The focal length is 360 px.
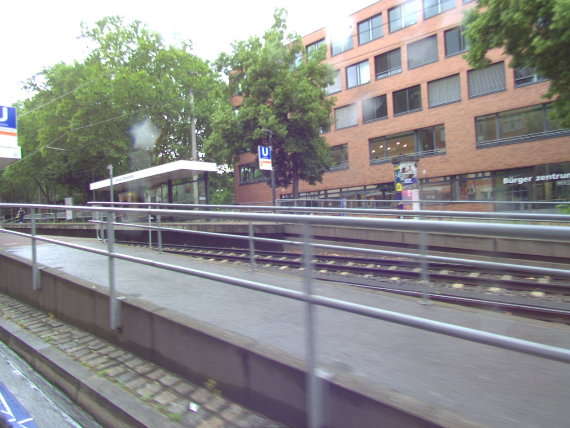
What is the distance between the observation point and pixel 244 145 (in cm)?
2090

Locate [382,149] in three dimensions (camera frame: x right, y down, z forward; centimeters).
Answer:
(977, -621, 3571)

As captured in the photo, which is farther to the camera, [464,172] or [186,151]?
[186,151]

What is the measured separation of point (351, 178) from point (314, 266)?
22190mm

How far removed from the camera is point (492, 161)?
24.2m

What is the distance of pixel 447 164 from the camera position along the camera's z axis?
25963 millimetres

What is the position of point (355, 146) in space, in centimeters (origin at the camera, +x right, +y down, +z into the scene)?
(604, -564, 3057)

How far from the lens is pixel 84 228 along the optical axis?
26.2 metres

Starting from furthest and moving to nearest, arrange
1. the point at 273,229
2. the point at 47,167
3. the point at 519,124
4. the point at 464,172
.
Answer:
the point at 47,167 → the point at 519,124 → the point at 464,172 → the point at 273,229

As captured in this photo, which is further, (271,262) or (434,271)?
(271,262)

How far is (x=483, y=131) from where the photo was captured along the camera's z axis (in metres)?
29.6

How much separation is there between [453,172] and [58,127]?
94.1 feet

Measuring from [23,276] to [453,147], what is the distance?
26489 millimetres

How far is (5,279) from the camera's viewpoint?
608 centimetres

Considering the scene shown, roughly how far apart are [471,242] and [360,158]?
2147 cm

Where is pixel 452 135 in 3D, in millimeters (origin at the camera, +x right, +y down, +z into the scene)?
(12041, -5461, 25709)

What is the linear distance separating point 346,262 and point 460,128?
19779 mm

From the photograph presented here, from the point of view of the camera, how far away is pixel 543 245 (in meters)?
8.62

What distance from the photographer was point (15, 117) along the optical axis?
28.8 feet

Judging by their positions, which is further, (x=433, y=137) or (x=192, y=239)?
(x=433, y=137)

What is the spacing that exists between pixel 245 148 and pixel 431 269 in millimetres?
16359

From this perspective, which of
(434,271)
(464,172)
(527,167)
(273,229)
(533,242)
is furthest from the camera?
(464,172)

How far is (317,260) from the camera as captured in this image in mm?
10886
